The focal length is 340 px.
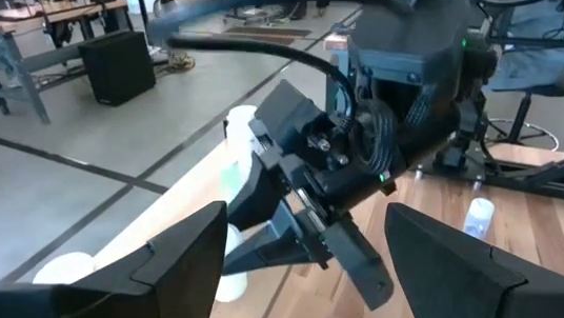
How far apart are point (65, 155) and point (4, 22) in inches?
41.53

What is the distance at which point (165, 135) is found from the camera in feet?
8.274

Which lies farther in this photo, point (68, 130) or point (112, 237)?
point (68, 130)

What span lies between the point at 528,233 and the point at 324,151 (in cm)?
51.5

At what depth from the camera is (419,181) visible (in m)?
0.671

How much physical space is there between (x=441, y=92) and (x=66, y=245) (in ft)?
6.224

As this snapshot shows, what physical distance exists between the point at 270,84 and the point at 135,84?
124.0 cm

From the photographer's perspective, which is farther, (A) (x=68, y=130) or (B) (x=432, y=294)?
(A) (x=68, y=130)

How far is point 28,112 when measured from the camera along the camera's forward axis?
2.982 m

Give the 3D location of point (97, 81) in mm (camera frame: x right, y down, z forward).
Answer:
(-1567, -656, 2874)

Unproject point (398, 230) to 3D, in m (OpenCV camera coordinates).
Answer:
(0.033, 0.020, 0.097)

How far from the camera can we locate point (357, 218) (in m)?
0.592

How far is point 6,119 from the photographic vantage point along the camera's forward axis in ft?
9.449

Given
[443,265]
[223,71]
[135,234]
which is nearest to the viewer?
[443,265]

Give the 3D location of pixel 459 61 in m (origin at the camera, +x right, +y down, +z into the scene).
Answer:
(0.097, -0.053, 0.185)

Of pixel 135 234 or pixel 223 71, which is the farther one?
pixel 223 71

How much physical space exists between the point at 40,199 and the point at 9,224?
0.685ft

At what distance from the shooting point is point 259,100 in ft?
9.767

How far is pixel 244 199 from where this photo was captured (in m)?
0.262

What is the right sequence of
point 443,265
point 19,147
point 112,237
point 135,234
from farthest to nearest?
point 19,147 → point 112,237 → point 135,234 → point 443,265

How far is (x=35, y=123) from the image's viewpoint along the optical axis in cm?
277.6

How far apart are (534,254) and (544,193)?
0.165 meters

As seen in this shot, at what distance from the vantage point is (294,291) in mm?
478
